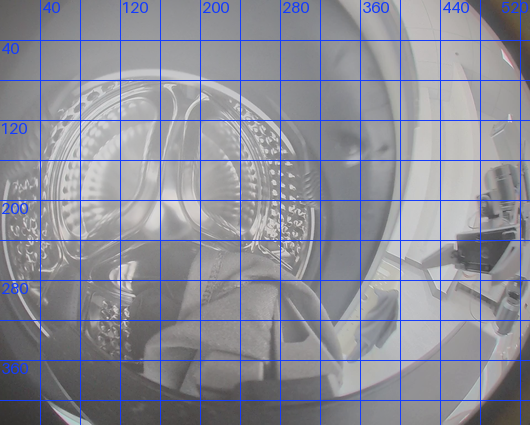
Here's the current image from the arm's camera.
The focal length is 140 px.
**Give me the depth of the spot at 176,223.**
About 252 mm from the camera.

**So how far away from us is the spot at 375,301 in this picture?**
Roughly 330 mm.

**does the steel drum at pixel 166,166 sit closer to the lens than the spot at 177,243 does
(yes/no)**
yes

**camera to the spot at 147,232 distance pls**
Depth: 217 mm.

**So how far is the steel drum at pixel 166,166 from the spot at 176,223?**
The distance is about 109 mm.

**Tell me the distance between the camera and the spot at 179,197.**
I'd say 244 mm.

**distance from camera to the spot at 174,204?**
That's 240 mm.

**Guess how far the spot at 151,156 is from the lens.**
198 mm from the camera.

